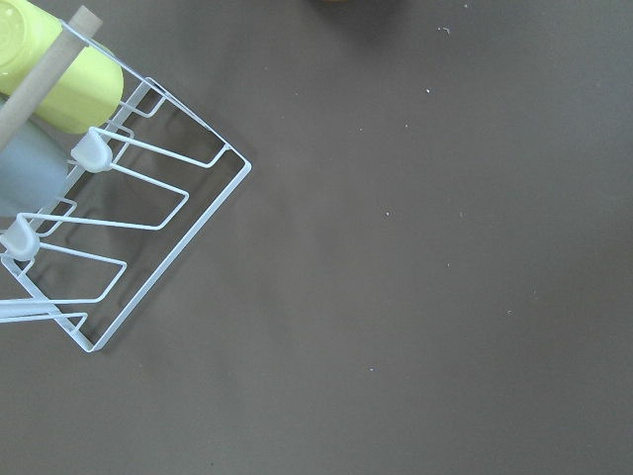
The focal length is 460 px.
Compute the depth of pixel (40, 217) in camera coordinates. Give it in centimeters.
Looks like 29.3 centimeters.
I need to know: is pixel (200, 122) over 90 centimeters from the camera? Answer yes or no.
no
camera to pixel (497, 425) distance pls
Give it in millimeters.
367 millimeters or so.
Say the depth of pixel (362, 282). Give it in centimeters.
Estimated at 39.1 centimeters.
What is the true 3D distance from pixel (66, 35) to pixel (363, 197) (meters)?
Straight line: 0.242 meters.
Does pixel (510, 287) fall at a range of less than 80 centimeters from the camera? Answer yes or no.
yes
